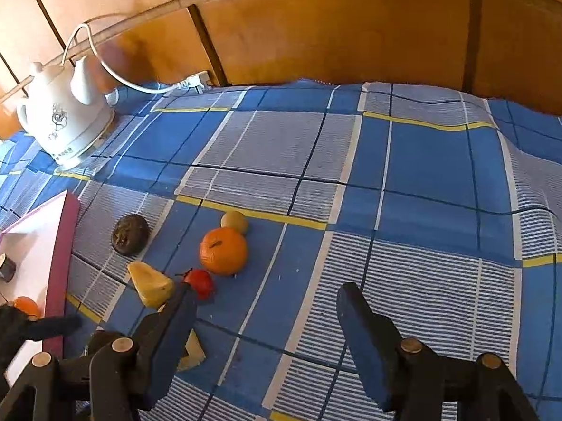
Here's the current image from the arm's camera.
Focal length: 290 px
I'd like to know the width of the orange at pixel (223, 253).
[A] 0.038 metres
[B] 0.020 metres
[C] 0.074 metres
[A] 0.038 metres
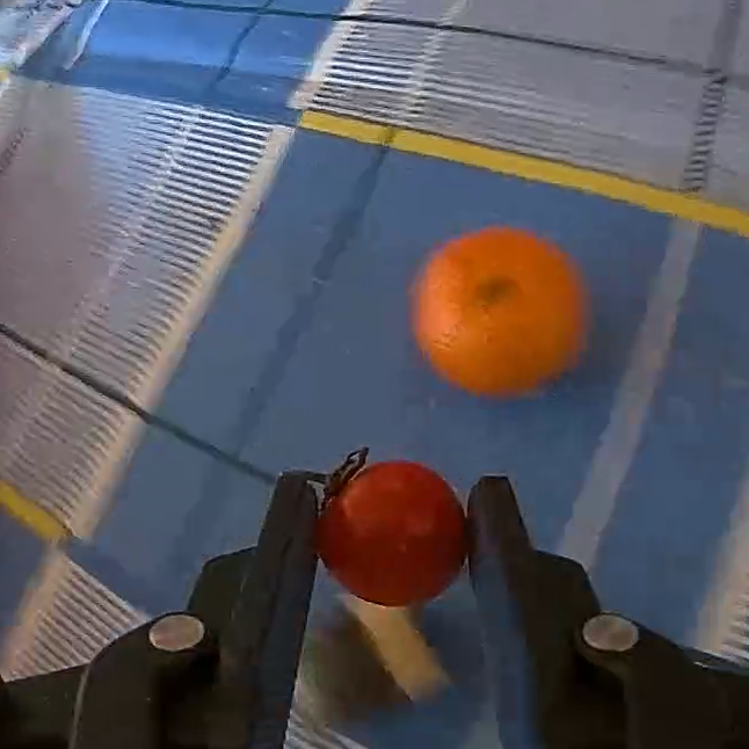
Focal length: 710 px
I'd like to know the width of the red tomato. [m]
0.025 metres
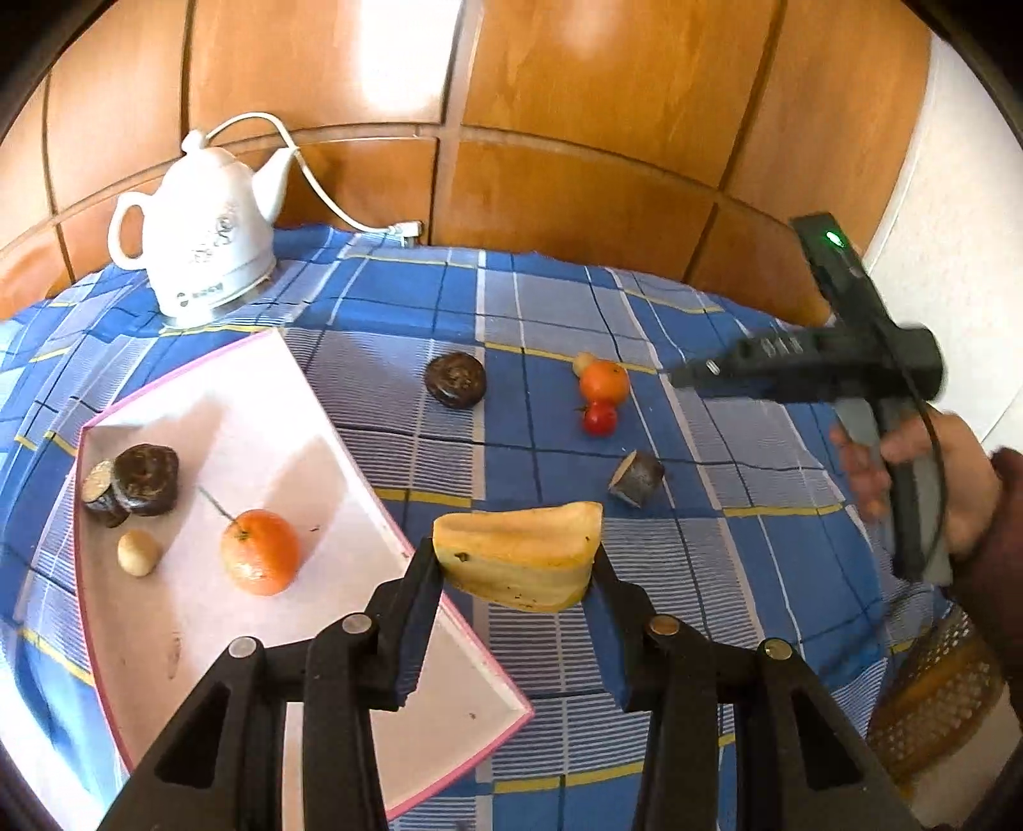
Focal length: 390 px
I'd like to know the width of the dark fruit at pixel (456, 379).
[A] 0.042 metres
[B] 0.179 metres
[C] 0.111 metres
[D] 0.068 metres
[A] 0.042 metres
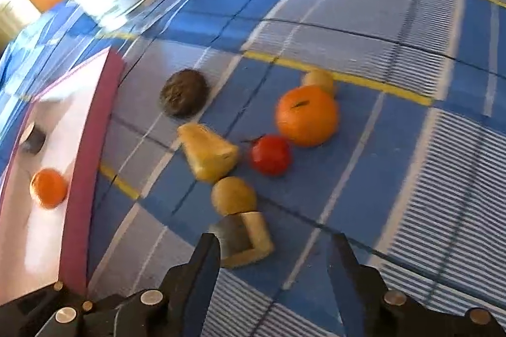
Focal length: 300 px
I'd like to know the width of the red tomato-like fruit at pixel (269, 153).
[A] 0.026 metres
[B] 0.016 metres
[A] 0.026 metres
